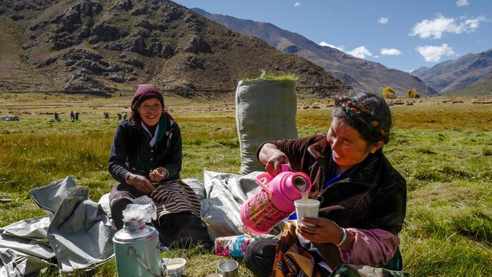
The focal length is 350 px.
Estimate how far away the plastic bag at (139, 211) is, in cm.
232.4
